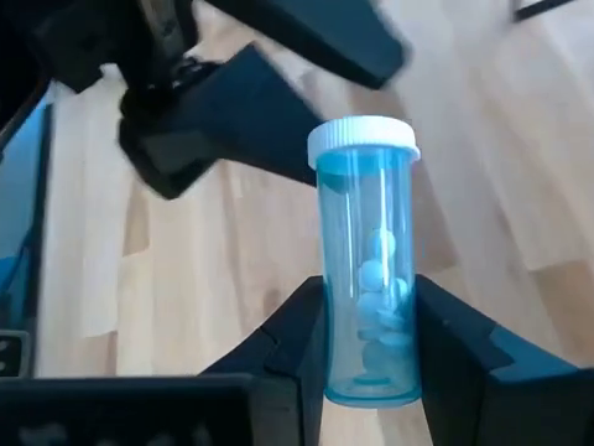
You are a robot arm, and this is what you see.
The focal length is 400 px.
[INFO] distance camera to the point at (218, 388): 1.4 inches.
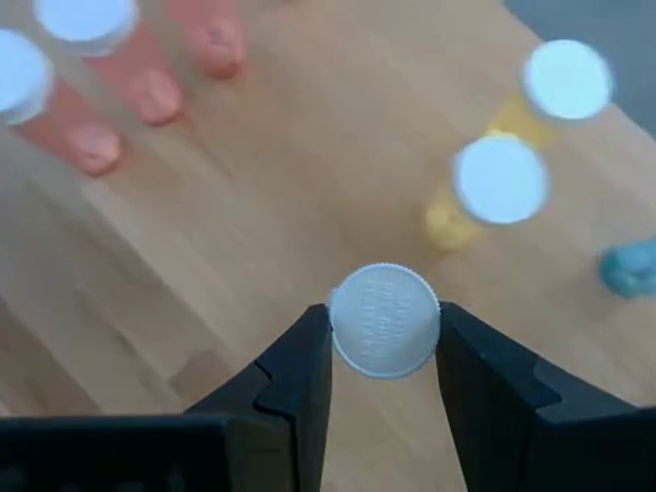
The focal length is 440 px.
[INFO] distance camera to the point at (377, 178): 7.5 inches.
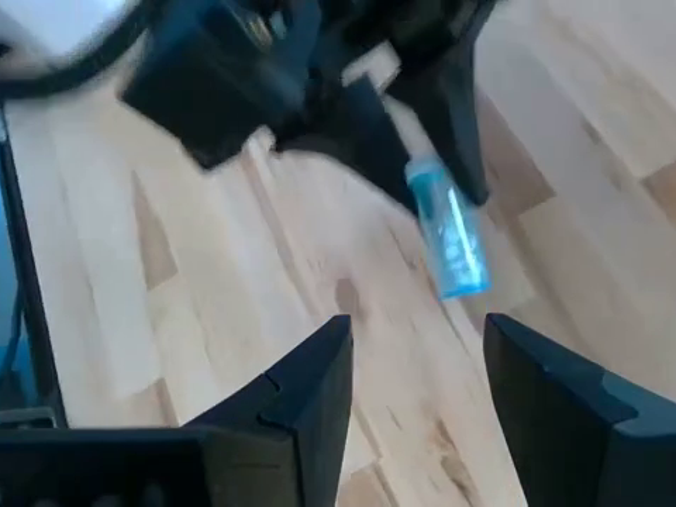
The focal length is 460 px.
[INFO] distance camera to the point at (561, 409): 2.6 inches.
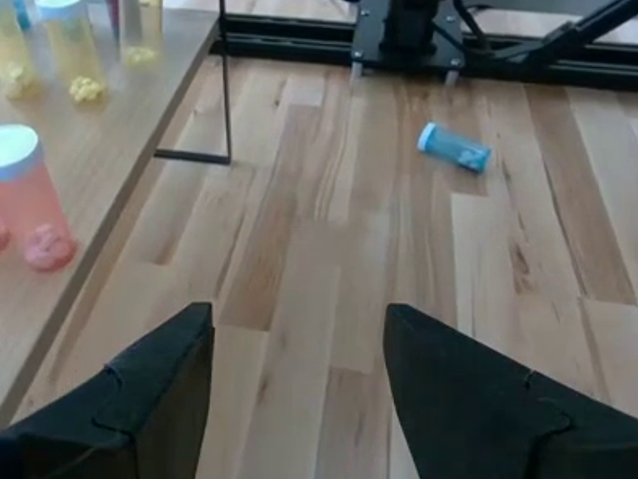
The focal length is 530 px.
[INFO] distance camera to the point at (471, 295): 16.2 inches.
